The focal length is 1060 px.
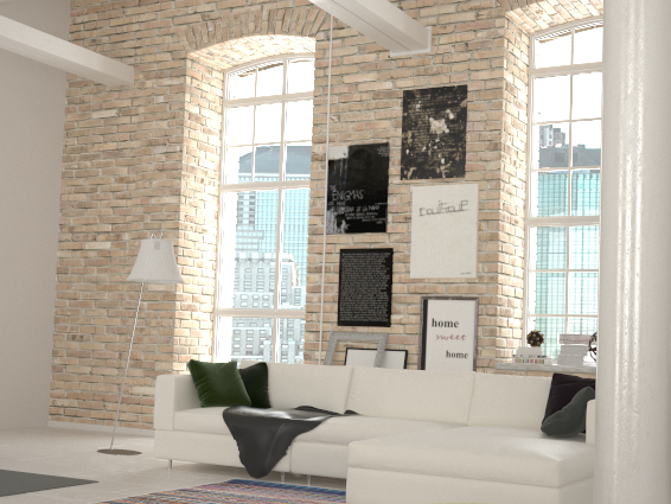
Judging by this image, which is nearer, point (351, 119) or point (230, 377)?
point (230, 377)

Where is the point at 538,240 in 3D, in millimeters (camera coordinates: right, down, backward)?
(1753, -100, -9233)

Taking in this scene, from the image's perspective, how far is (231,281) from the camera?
10.7 meters

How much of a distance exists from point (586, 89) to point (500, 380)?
3165 mm

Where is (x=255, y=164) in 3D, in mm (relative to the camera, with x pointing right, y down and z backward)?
(-812, -885, -10675)

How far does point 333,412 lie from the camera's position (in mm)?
7674

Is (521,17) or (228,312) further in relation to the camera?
(228,312)

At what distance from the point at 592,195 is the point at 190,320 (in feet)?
13.1

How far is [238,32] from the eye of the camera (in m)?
10.1

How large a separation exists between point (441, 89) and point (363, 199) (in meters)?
1.15

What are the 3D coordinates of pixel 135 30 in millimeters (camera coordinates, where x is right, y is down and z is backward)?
(-2026, -2243, -10683)

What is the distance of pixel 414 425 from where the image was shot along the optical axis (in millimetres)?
6736

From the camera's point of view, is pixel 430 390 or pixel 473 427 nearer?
pixel 473 427

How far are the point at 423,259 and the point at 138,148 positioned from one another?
3.33m

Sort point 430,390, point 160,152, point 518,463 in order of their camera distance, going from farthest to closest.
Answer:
point 160,152 > point 430,390 > point 518,463

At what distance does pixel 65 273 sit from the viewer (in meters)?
10.8

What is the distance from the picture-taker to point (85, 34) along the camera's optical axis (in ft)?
36.1

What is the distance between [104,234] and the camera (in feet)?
34.8

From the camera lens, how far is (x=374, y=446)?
218 inches

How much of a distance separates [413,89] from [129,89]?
3.13 metres

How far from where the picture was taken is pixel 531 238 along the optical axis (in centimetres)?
927

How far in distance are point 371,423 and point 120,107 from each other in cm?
526

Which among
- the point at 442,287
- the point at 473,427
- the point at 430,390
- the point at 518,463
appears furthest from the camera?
the point at 442,287
